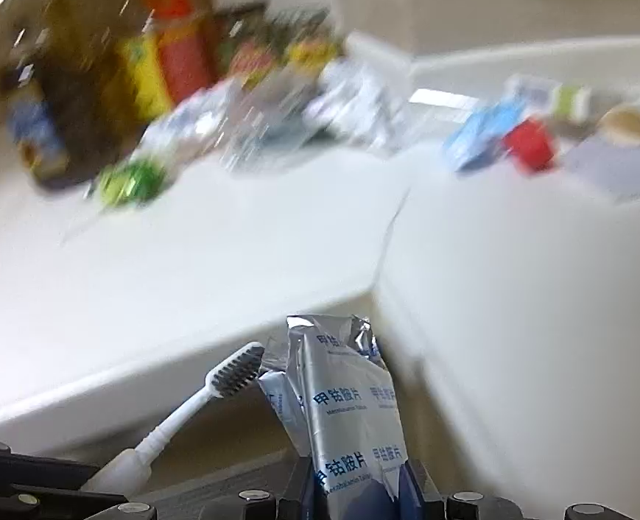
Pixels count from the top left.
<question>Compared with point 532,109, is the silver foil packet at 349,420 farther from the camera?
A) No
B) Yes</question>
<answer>A</answer>
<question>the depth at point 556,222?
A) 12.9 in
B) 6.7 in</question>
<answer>A</answer>
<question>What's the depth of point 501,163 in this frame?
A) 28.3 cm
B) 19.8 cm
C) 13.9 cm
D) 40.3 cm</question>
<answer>D</answer>
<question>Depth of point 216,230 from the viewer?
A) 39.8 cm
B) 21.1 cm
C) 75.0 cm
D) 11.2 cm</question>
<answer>A</answer>
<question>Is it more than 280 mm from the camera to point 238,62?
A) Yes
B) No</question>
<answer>A</answer>
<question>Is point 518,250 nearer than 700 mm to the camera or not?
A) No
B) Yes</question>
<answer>B</answer>
